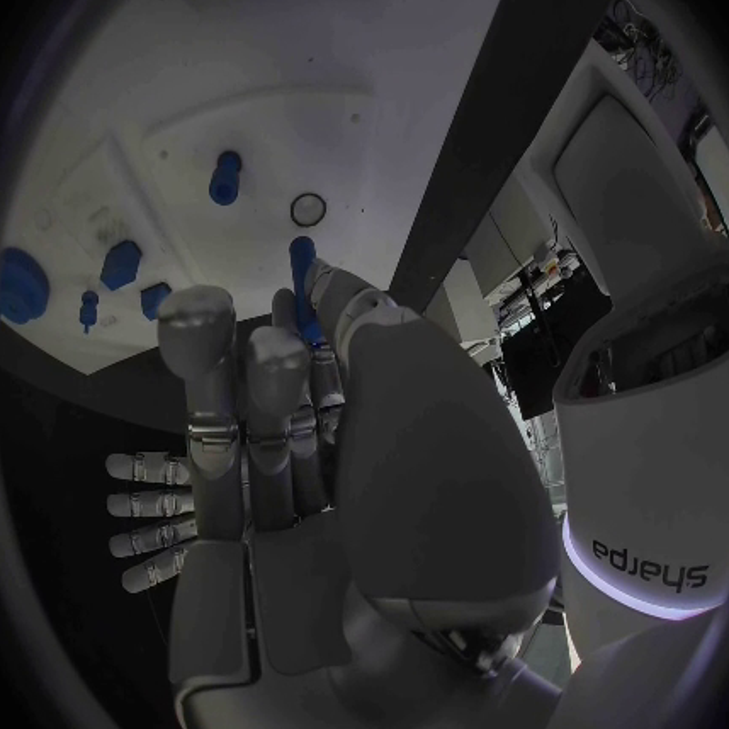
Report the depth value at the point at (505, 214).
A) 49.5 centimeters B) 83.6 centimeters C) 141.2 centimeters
B
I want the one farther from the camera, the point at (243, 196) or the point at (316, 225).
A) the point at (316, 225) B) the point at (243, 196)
A
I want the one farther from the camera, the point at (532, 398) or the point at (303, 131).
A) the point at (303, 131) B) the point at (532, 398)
B
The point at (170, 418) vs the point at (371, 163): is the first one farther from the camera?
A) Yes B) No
A
